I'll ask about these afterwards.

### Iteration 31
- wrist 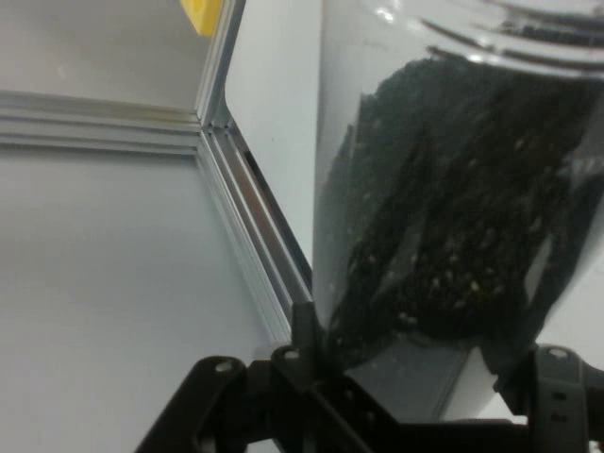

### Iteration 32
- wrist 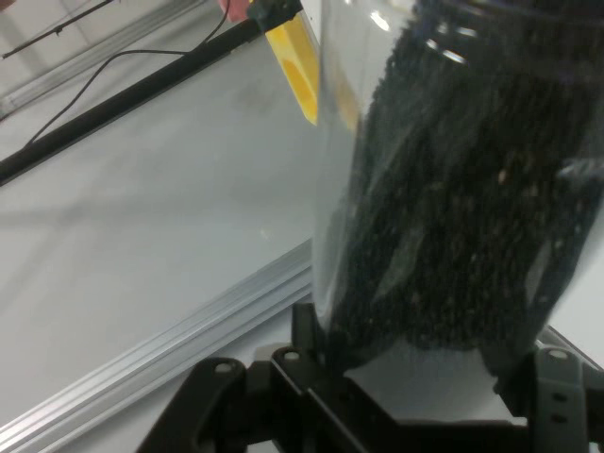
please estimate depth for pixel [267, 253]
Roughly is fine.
1.05 m
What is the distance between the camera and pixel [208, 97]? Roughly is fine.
1.55 m
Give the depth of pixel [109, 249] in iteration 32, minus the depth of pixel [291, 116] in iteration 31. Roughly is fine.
0.59 m
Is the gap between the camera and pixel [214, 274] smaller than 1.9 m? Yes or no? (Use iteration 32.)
yes
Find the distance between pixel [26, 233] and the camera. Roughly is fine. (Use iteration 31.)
0.71 m
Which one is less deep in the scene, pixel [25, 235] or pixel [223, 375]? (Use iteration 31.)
pixel [223, 375]
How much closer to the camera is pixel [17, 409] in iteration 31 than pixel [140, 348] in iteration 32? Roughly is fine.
0.38 m
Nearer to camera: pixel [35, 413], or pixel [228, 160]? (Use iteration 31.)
pixel [35, 413]
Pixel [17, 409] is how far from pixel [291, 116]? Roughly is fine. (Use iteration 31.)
0.39 m
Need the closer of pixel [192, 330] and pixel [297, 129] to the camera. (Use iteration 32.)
pixel [192, 330]
